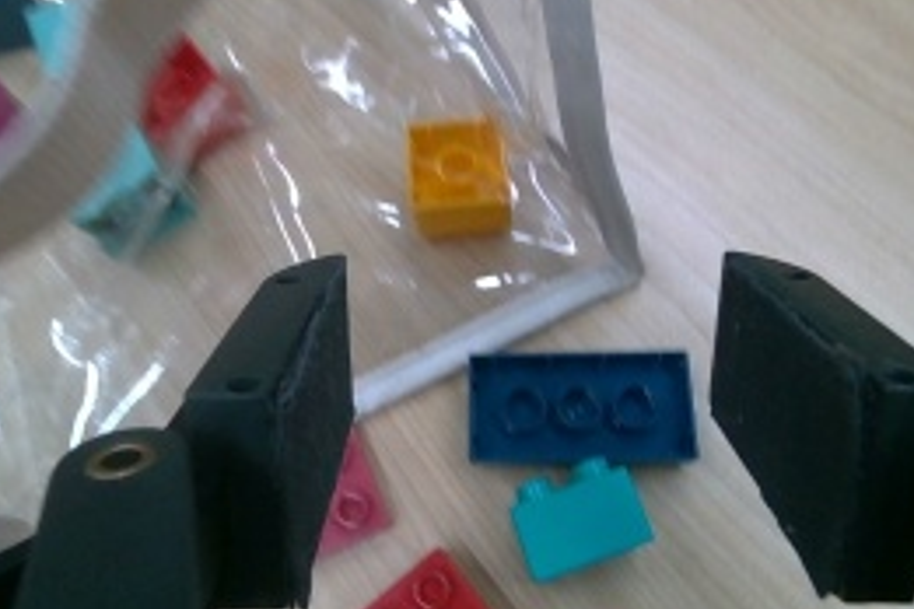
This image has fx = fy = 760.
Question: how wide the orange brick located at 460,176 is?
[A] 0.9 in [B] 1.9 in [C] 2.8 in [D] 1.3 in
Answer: D

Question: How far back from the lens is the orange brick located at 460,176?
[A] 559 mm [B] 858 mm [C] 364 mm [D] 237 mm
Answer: D

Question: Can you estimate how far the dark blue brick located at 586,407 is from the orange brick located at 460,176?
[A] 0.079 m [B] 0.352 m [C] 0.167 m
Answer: A

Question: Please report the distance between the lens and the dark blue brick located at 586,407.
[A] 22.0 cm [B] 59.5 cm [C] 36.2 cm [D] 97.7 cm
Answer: A

